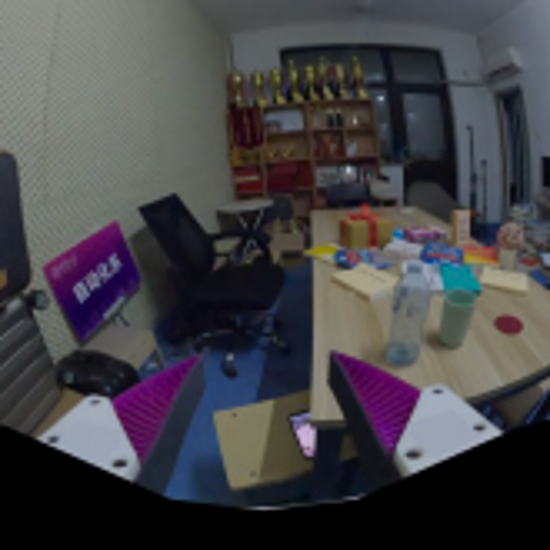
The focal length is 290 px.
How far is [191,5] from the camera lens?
190.4 centimetres

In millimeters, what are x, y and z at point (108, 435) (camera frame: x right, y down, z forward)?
(-52, 53, 71)

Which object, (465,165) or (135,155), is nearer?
(135,155)

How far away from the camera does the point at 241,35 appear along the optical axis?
118.67 inches

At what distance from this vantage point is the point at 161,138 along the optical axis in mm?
1927

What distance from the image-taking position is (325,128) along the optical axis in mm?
3279

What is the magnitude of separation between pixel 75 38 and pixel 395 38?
398.3 cm

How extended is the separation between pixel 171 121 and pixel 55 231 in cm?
146.4

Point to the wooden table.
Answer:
(518,345)

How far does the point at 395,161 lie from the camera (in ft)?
11.683

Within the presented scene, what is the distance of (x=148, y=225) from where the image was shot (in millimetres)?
1456

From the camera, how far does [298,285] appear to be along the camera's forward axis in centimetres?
272.9

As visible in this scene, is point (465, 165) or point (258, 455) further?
point (465, 165)

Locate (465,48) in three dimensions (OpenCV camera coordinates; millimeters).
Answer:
(2992, -3307, 2570)

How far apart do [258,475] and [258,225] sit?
8.735 feet

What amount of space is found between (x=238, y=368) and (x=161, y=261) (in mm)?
975

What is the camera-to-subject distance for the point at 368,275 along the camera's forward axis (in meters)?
0.931

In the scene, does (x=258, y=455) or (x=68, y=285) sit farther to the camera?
(x=68, y=285)
